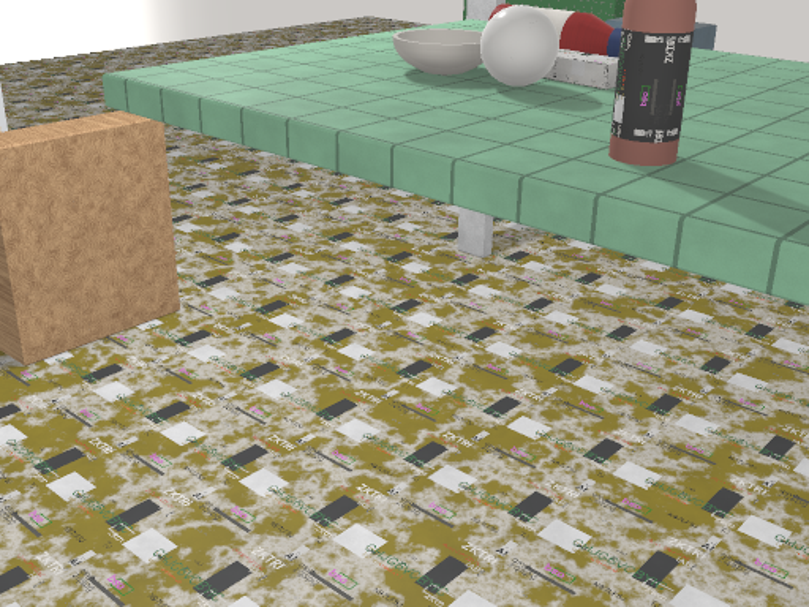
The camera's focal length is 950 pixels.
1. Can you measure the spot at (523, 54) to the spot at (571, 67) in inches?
Roughly 3 inches.
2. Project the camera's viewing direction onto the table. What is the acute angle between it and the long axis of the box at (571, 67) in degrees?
Roughly 44°.
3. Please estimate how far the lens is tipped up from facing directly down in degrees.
Roughly 66°.
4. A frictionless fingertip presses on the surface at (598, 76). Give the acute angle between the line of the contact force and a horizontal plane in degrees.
Roughly 1°.
